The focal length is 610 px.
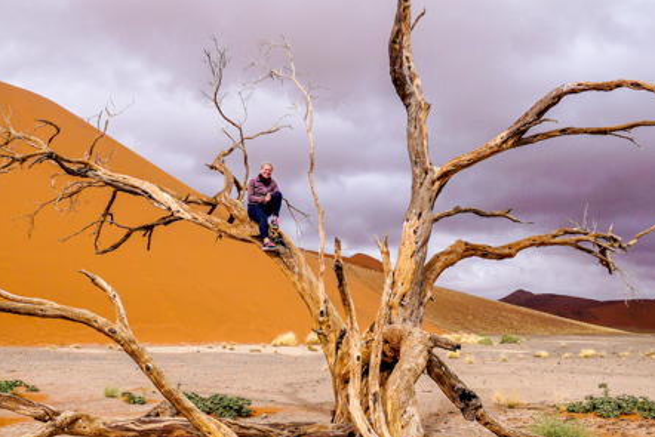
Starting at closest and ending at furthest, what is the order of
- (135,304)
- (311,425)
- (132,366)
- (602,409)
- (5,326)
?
(311,425)
(602,409)
(132,366)
(5,326)
(135,304)

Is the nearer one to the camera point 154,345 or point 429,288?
point 429,288

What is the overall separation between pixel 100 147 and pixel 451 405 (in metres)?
42.6

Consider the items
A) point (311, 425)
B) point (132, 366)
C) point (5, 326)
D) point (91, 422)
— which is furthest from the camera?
point (5, 326)

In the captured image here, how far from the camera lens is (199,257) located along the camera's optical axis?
43008mm

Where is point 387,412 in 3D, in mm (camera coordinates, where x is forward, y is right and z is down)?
(5917, 556, 1798)

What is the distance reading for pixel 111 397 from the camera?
37.0 feet

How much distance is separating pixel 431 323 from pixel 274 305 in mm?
20407

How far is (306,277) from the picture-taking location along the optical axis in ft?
24.4

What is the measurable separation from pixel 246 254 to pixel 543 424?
4242 centimetres

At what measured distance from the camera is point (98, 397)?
11.5m

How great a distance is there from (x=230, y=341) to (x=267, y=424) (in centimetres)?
2530

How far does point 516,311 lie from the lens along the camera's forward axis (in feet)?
232

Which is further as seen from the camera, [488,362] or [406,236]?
[488,362]

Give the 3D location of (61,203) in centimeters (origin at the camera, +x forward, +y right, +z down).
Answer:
(844, -368, -23)

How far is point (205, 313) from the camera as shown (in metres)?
34.5

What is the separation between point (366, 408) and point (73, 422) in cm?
293

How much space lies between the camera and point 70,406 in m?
10.7

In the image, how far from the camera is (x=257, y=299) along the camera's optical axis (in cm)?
4011

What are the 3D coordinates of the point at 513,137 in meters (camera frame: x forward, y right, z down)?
(6.66, 2.02, -0.91)

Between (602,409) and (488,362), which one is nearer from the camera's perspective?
(602,409)

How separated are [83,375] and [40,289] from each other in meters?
15.4

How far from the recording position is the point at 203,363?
19316 millimetres
